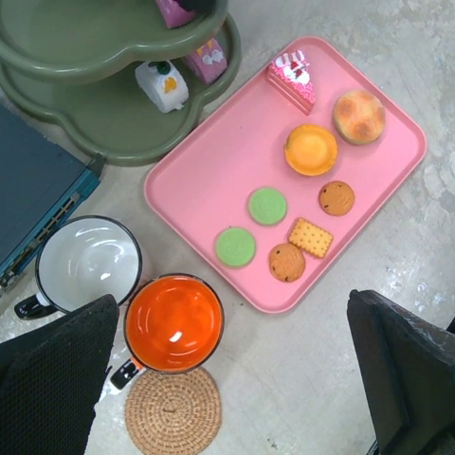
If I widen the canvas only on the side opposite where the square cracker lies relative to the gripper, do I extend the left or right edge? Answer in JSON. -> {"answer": "left"}
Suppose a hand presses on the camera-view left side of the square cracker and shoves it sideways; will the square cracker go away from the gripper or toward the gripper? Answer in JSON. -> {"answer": "away from the gripper"}
